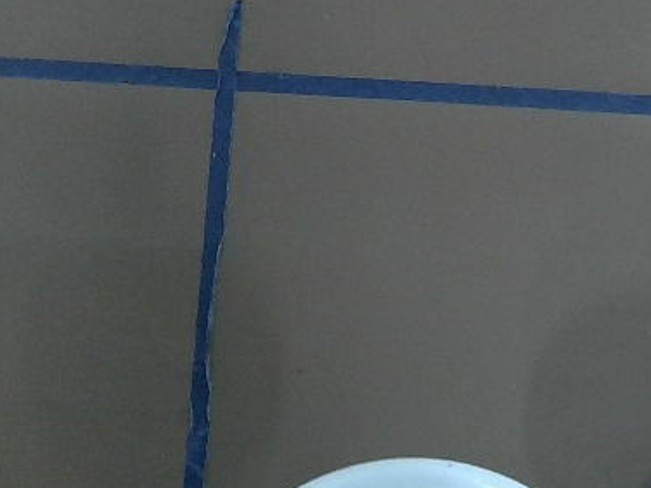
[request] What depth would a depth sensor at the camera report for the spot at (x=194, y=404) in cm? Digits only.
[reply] 35.9
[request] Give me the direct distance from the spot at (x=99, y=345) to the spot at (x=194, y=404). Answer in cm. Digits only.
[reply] 5.1
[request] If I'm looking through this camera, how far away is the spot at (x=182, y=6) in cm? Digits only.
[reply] 39.4
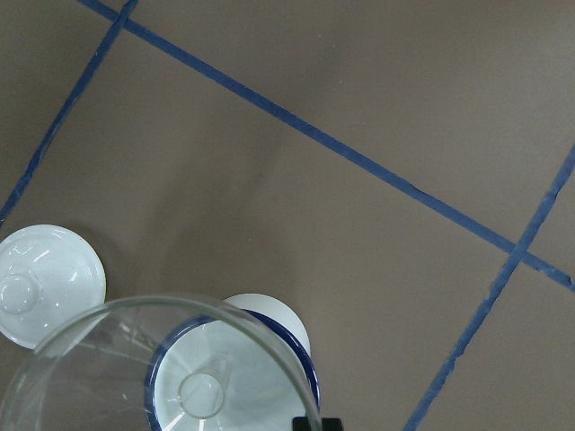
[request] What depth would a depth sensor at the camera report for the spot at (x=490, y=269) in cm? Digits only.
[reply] 34.7
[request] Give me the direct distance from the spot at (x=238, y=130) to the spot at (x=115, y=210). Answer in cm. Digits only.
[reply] 13.0
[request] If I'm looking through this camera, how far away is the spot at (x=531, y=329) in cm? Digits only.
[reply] 34.4
